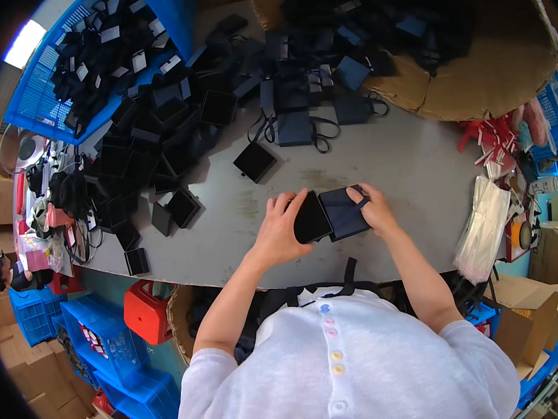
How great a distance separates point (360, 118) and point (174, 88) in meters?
0.597

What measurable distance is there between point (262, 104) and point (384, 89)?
1.309 feet

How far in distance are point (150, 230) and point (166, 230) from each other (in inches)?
3.86

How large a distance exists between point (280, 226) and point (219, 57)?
0.630 m

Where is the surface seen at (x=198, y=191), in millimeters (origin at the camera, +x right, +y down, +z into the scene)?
(-246, -55, 630)

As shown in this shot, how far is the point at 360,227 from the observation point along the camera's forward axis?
15.28 inches

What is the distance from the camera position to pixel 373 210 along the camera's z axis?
0.371 metres

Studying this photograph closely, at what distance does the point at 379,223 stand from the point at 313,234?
125 mm

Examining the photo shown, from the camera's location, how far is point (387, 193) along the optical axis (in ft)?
1.869

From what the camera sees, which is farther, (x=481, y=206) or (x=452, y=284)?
(x=452, y=284)

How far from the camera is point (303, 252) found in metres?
0.374

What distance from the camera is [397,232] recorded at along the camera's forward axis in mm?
347

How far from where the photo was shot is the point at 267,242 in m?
0.361

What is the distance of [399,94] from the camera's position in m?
0.550

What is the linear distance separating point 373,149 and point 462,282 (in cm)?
62.5

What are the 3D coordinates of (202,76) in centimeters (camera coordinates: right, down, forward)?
(-25.1, -41.2, 55.4)

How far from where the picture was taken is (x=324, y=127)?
591mm

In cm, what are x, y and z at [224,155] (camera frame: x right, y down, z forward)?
(-16.4, -15.9, 61.5)

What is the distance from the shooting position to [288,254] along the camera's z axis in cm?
35.9
